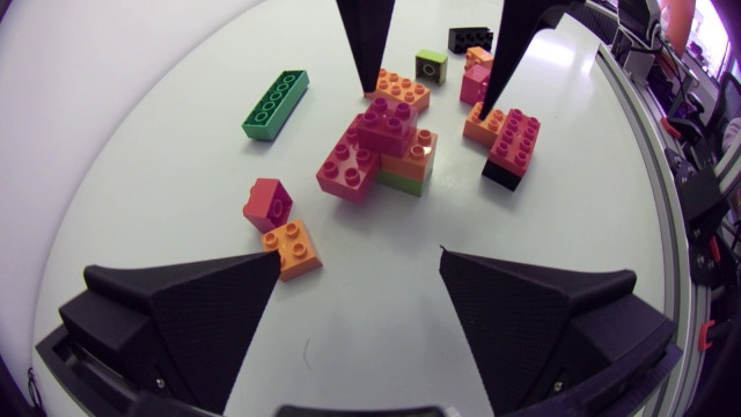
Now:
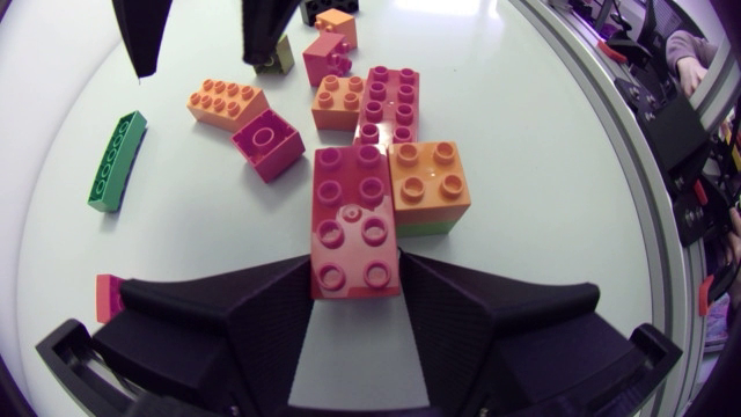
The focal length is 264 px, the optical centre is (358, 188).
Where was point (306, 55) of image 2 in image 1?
[465, 77]
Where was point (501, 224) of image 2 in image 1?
[572, 220]
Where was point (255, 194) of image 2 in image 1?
hidden
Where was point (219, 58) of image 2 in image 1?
hidden
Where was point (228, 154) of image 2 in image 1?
hidden
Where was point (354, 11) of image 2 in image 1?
[487, 49]
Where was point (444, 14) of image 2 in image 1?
[551, 70]
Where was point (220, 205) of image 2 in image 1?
hidden
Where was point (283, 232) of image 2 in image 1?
[439, 187]
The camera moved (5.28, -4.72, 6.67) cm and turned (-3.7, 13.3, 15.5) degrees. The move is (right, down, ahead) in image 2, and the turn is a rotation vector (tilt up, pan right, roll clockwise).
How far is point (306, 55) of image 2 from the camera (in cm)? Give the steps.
In image 1: (465, 77)
Lens distortion: too large to triangulate
Depth ≈ 16.2 cm
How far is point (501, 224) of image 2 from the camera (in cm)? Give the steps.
In image 1: (572, 220)
Lens distortion: too large to triangulate
Depth ≈ 13.0 cm
